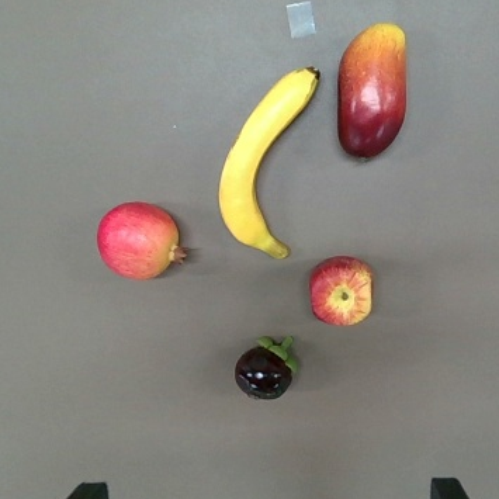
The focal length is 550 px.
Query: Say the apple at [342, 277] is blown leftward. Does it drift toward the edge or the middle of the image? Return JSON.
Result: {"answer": "the middle"}
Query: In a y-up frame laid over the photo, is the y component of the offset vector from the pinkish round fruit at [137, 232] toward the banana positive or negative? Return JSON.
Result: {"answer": "positive"}
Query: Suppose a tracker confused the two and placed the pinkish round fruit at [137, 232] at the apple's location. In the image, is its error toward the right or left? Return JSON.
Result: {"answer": "right"}
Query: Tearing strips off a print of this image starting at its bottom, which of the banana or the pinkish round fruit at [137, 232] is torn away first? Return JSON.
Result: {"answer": "the pinkish round fruit"}
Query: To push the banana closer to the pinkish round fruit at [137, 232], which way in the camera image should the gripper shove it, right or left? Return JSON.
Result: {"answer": "left"}
